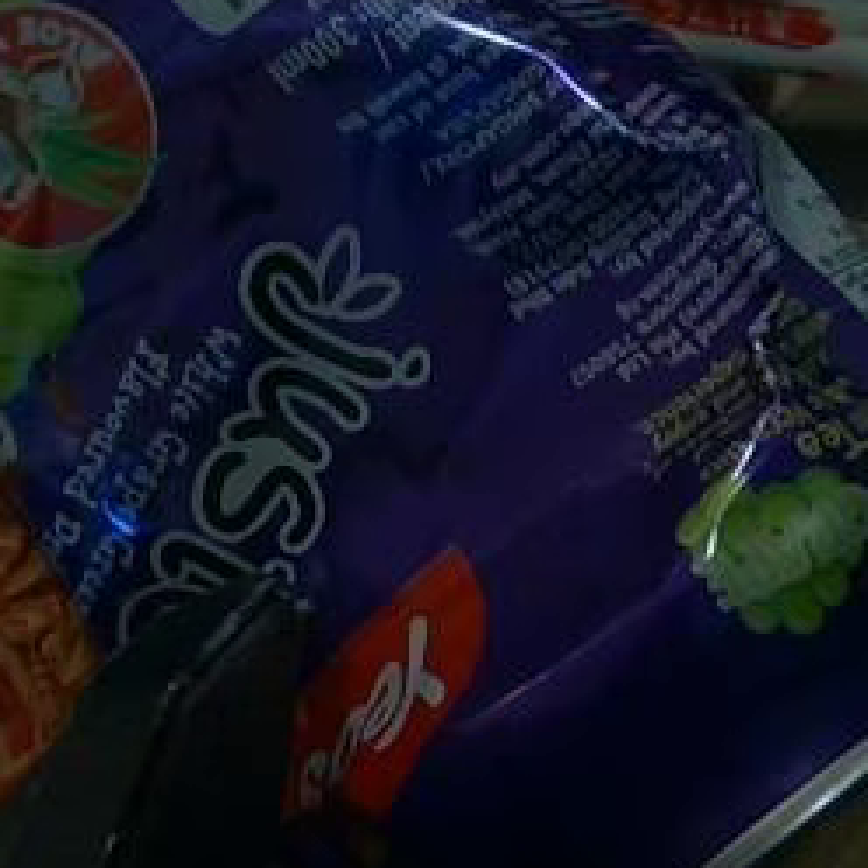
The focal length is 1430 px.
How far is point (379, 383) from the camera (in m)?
0.109
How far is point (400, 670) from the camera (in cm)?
10.5
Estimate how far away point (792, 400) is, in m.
0.103
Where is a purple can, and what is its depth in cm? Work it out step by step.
Position in the image: (372, 351)
Edge pixels: (73, 589), (695, 61)
Span in the image = sqrt((695 - 73)**2 + (589 - 61)**2) = 816 px
Physical span ~ 6.6 cm
Distance = focal length * physical span / span in the image = 1430 * 6.6 / 816 = 11.6 cm
